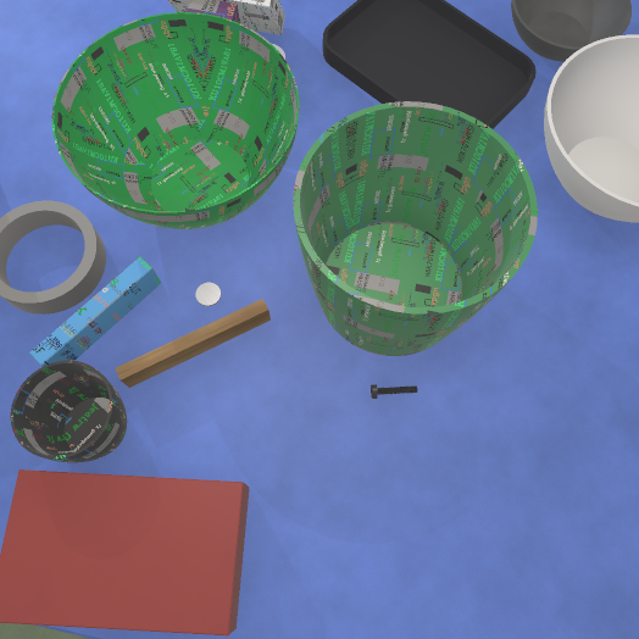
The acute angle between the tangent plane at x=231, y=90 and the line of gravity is 31 deg.
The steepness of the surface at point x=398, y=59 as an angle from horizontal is 0 deg.
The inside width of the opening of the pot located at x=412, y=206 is 5.9 inches.
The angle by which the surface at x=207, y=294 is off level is 0 deg.
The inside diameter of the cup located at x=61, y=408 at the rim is 2.6 inches.
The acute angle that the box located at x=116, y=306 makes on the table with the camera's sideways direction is 47 deg.
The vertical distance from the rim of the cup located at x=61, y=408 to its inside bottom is 2.5 inches.
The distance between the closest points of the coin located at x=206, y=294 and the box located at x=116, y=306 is 1.2 inches.
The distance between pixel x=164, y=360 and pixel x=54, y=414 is 3.6 inches.
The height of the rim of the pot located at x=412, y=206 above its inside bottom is 5.2 inches.
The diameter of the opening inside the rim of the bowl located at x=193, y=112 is 7.3 inches.
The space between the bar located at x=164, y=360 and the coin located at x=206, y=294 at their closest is 0.9 inches.
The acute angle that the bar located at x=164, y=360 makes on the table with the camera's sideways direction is 28 deg.
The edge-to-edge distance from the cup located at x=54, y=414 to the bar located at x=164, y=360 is 0.3 inches.
